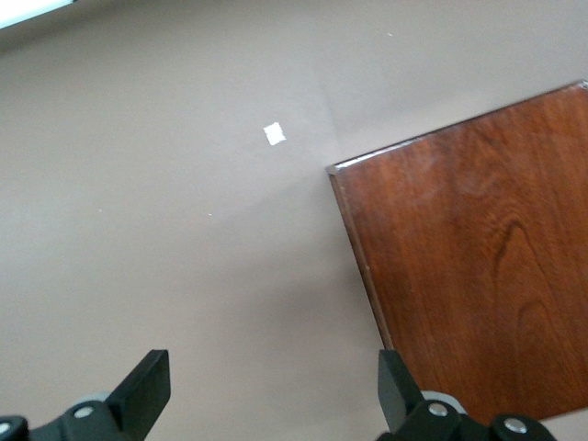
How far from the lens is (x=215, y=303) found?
59.7cm

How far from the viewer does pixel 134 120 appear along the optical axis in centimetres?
55.8

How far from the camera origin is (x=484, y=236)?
0.365m

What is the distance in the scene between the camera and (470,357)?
1.261ft

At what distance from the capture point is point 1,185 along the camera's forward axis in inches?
22.75

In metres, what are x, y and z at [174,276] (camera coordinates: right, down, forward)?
(-0.205, 0.086, 0.592)

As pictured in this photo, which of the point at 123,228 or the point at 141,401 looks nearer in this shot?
the point at 141,401

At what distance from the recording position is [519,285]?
371 mm

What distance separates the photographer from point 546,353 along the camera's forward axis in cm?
38.2

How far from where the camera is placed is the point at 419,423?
0.100 m

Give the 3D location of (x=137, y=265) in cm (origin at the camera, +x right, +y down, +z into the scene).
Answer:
(-26.6, 6.8, 59.1)

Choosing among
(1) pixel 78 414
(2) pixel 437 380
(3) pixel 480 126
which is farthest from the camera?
(2) pixel 437 380

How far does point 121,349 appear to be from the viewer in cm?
61.2

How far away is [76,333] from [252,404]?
0.328m

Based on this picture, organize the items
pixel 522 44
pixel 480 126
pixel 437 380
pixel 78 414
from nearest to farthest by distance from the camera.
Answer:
pixel 78 414, pixel 480 126, pixel 437 380, pixel 522 44

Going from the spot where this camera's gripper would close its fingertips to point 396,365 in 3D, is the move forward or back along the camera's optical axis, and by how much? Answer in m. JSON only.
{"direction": "back", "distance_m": 0.031}

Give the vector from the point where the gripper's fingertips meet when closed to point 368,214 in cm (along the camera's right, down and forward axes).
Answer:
(8.4, -7.2, 20.0)

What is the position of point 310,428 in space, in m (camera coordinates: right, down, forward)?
(0.023, 0.360, 0.624)

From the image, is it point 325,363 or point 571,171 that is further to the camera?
point 325,363

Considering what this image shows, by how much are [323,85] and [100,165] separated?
377mm

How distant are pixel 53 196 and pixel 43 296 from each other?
0.174 meters

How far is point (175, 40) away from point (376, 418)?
0.705 metres

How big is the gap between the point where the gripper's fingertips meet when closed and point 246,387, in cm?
50.9

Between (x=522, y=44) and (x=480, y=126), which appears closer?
(x=480, y=126)

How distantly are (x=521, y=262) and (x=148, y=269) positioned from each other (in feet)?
1.745

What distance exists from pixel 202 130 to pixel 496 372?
0.510 meters

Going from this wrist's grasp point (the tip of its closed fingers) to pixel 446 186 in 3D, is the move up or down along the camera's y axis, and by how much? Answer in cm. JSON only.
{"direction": "up", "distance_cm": 10.1}
